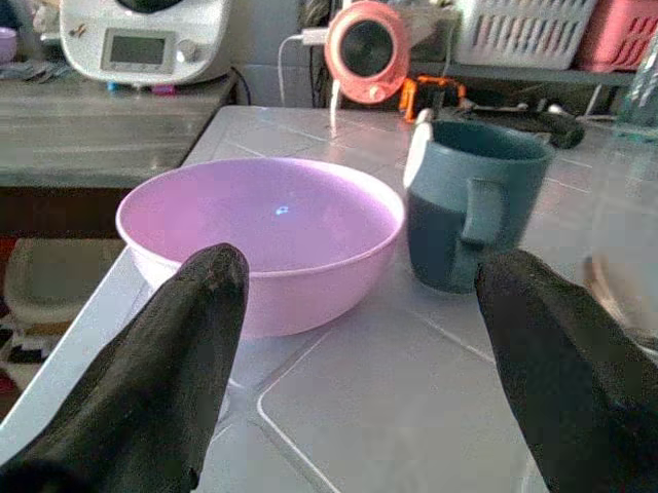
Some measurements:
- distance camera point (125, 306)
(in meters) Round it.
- Looks like 0.23 m.
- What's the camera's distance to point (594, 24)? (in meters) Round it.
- Close to 0.73 m.
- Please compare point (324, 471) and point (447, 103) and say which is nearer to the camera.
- That's point (324, 471).
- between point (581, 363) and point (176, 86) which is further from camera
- Point (176, 86) is deeper.
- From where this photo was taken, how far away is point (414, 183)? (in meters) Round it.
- The depth is 0.24 m.
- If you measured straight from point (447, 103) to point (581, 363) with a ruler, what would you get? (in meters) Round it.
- About 0.66 m, straight-line.
